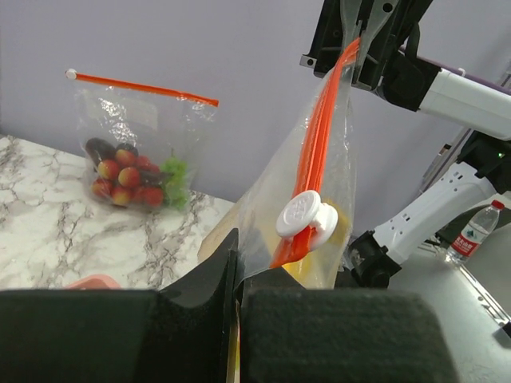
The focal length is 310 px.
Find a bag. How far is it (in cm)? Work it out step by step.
Pixel: (142, 133)
Edges: (78, 134), (200, 159)
Apparent size = √((200 - 78)² + (159 - 134)²) = 125 px
Physical size ≈ 22.8 cm
Distance = focal length · physical size / apparent size = 310 · 22.8 / 125 = 56.5 cm
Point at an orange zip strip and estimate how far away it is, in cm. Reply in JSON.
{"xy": [84, 77], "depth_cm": 54.3}
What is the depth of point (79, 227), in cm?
52.3
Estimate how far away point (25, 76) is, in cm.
64.7
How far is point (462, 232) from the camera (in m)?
0.99
